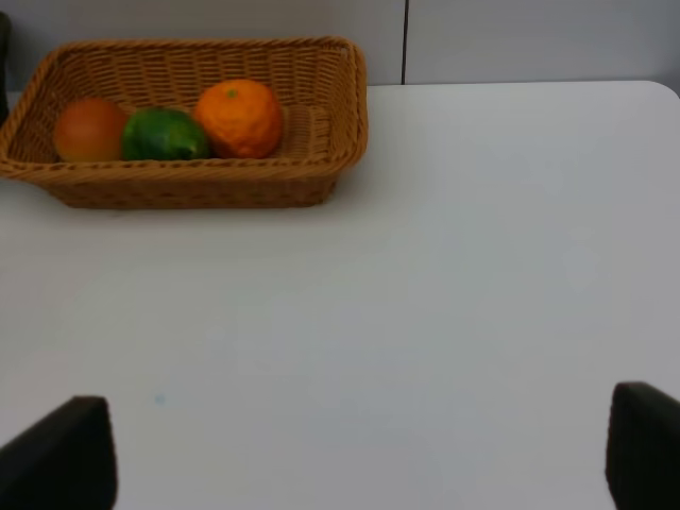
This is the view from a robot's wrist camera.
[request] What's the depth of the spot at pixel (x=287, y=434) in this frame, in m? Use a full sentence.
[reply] Relative to the camera, the spot at pixel (x=287, y=434) sits at a depth of 0.409 m.
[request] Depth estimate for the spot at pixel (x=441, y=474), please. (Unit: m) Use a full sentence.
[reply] The photo places the spot at pixel (x=441, y=474) at a depth of 0.388 m.
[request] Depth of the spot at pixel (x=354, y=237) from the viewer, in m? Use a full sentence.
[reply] The spot at pixel (x=354, y=237) has a depth from the camera of 0.530 m.
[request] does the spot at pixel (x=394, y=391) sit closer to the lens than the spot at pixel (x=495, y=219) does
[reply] Yes.
